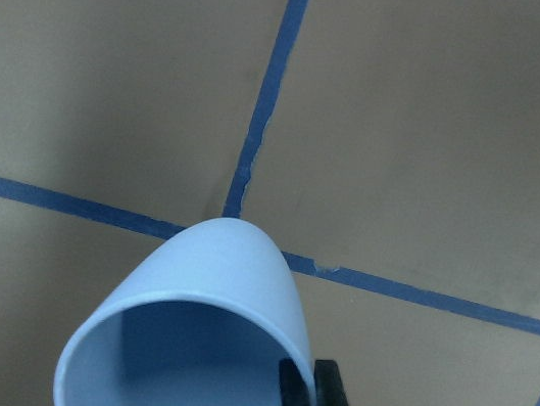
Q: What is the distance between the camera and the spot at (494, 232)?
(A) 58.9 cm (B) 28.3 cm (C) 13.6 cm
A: (B)
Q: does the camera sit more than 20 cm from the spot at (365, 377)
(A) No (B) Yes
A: (B)
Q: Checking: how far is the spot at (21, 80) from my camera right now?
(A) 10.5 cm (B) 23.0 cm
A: (B)
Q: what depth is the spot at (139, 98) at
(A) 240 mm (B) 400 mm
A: (A)
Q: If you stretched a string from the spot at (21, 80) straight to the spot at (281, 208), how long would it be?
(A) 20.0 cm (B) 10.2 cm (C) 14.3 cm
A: (C)
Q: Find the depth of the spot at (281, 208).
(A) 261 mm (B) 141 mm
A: (A)
